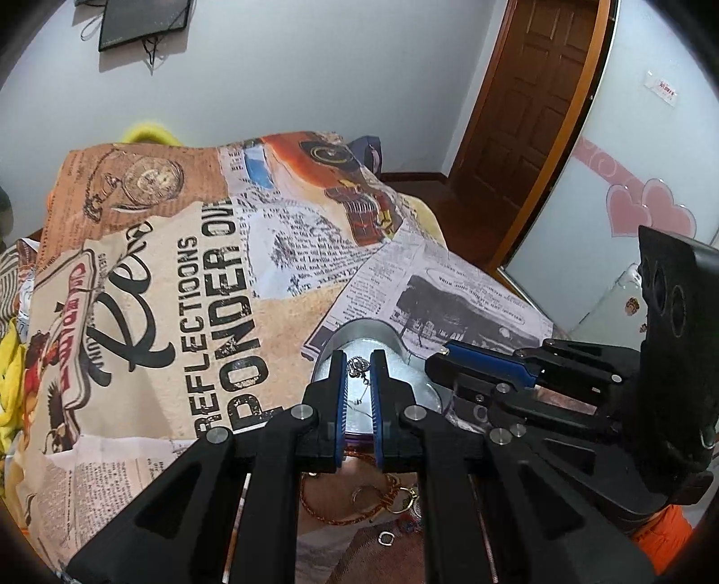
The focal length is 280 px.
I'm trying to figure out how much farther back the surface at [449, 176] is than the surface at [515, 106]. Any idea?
2.3 ft.

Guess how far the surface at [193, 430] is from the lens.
0.5 ft.

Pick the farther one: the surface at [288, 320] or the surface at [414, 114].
The surface at [414, 114].

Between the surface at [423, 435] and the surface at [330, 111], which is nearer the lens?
The surface at [423, 435].

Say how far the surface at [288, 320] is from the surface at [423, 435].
0.6 ft.

